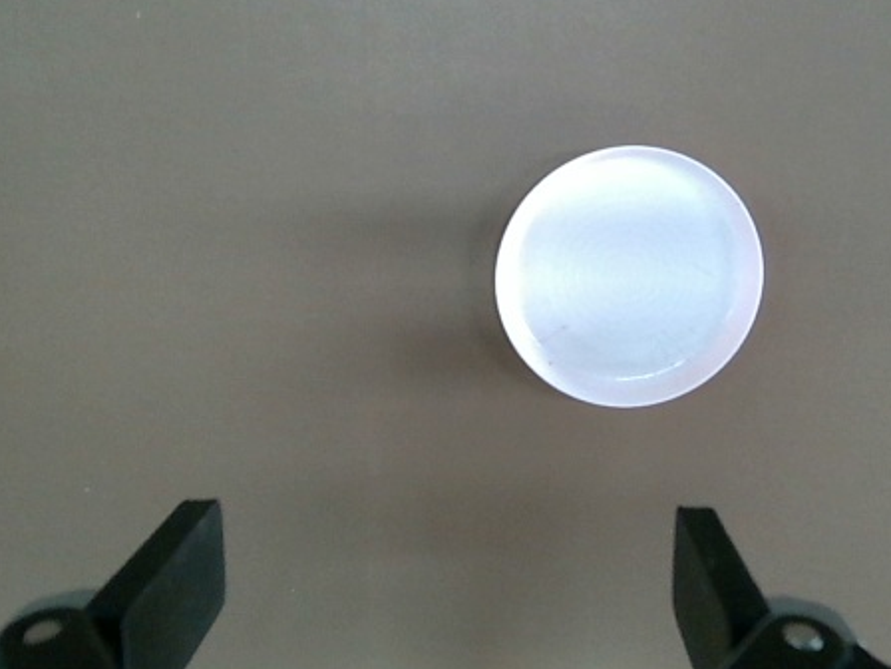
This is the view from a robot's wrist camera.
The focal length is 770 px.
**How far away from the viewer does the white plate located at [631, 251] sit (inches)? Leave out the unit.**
21.5

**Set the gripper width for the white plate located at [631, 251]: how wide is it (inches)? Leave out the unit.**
7.3

